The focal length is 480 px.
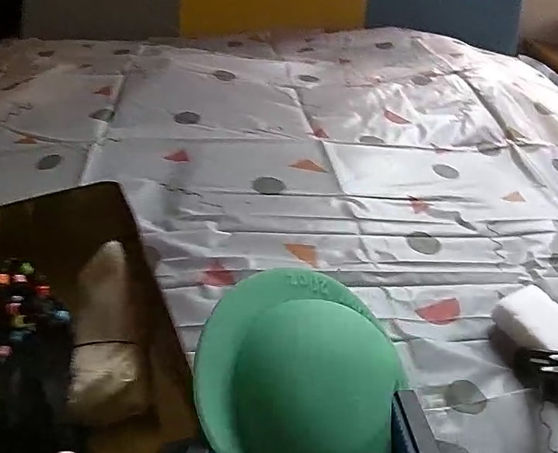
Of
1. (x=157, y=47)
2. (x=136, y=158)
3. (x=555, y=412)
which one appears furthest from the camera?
(x=157, y=47)

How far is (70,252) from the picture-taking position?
336mm

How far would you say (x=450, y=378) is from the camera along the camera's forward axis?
0.920 ft

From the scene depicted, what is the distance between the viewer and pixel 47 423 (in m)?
0.191

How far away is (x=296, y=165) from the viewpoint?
47.8 cm

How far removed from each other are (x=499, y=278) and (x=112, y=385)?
0.309 meters

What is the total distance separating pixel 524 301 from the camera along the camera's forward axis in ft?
1.050

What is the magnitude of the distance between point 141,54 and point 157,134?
261mm

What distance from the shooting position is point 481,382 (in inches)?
10.99

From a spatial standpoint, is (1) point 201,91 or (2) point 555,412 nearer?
(2) point 555,412

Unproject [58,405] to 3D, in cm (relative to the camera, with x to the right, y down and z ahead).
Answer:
(-10.6, 8.2, 19.8)

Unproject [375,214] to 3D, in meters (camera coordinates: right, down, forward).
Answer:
(0.086, -0.012, 0.421)

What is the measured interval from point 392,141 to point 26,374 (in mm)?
469

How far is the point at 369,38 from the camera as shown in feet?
2.787

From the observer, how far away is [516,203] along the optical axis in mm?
468

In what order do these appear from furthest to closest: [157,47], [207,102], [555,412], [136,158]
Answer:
1. [157,47]
2. [207,102]
3. [136,158]
4. [555,412]

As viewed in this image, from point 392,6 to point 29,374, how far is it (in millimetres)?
973

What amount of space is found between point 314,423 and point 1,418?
0.580ft

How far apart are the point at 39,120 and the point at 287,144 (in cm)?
30.3

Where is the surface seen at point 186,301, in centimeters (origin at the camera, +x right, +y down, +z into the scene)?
(-6.2, 4.9, 31.3)

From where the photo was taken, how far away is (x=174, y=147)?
1.609 ft

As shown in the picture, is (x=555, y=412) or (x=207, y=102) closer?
(x=555, y=412)

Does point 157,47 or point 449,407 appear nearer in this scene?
point 449,407
